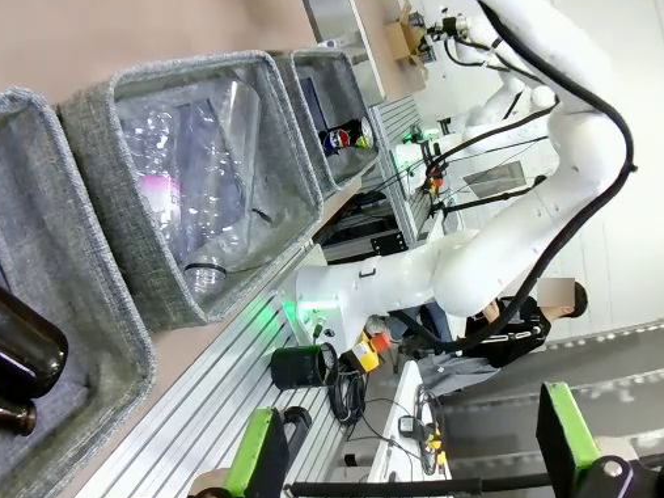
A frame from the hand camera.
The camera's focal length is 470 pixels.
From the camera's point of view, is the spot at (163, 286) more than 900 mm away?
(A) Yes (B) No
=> (B) No
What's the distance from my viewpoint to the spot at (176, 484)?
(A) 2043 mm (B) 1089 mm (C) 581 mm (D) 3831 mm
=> (C) 581 mm
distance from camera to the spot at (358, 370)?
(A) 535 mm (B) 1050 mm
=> (B) 1050 mm
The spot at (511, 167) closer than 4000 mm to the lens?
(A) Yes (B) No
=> (A) Yes
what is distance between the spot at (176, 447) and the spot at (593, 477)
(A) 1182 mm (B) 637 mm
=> (B) 637 mm
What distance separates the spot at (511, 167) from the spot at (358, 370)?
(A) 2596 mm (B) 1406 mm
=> (A) 2596 mm
